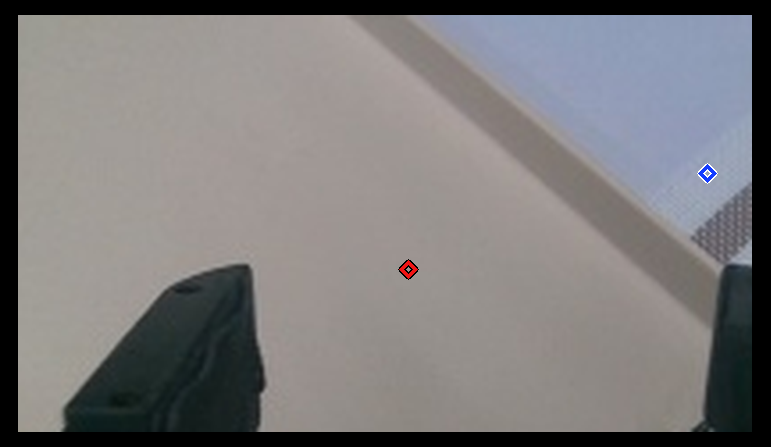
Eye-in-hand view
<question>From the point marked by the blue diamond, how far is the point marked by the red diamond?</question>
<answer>approx. 8.7 cm</answer>
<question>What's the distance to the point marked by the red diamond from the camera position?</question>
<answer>approx. 19.7 cm</answer>
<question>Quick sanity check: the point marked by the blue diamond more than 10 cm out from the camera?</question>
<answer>yes</answer>
